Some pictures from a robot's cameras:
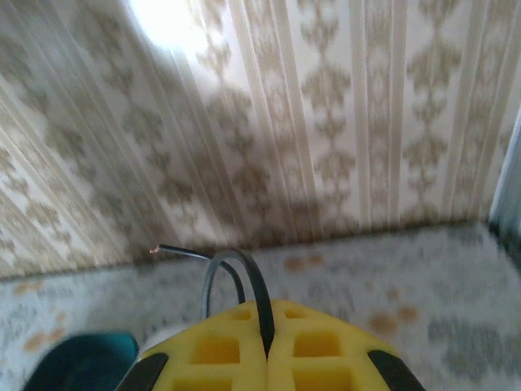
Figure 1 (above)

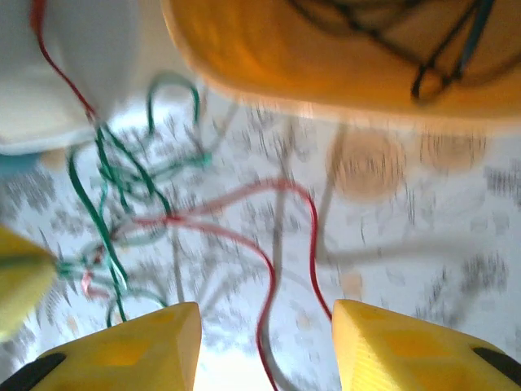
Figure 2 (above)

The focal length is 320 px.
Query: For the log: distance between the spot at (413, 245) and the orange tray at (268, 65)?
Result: 11.6 cm
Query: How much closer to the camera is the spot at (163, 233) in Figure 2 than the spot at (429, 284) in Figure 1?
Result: 26.3 cm
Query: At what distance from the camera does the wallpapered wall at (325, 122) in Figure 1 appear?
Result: 47.5 cm
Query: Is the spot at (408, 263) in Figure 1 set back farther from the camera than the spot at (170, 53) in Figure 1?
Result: yep
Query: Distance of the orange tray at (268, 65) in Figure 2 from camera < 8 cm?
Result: nope
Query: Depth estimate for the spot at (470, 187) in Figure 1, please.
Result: 53.8 cm
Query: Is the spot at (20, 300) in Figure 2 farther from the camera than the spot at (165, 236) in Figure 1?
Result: nope
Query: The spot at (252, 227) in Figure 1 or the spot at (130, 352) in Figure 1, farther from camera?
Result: the spot at (252, 227) in Figure 1
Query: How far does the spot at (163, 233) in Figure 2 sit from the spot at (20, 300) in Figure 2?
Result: 10.4 cm
